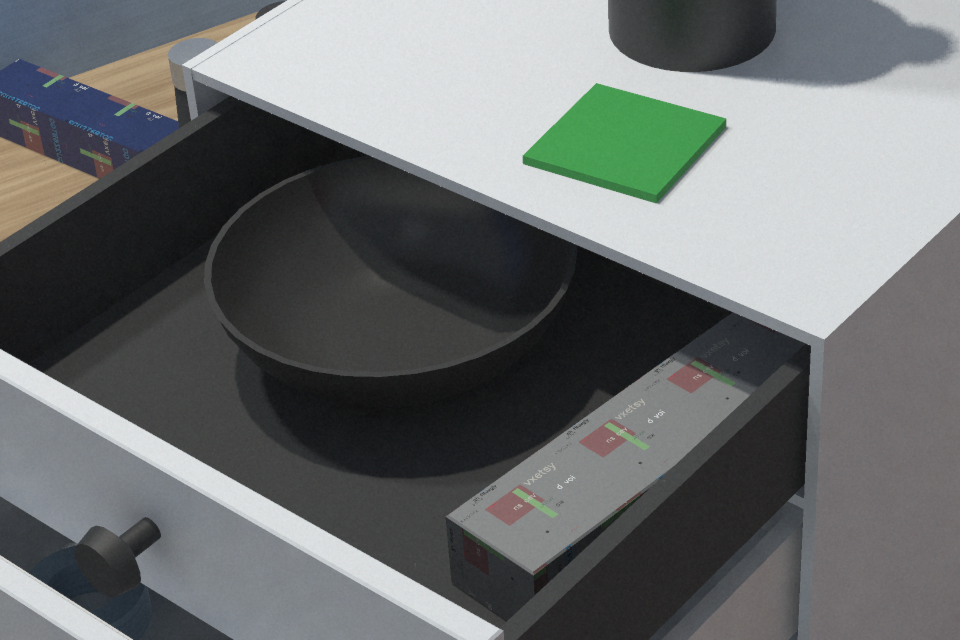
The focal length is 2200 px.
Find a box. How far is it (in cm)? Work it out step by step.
Location: (74, 120)
Edges: (64, 163), (93, 88)
Span in pixels = sqrt((93 - 64)^2 + (163 - 88)^2) = 80 px
Actual span: about 5.7 cm
Depth = focal length * actual span / span in pixels = 2200 * 5.7 / 80 = 156.8 cm
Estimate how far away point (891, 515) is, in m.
0.942
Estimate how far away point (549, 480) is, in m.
0.835
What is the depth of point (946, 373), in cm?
93.2
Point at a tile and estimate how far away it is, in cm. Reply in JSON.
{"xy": [625, 142], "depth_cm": 92.5}
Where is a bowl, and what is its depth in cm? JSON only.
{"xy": [382, 285], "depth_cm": 99.0}
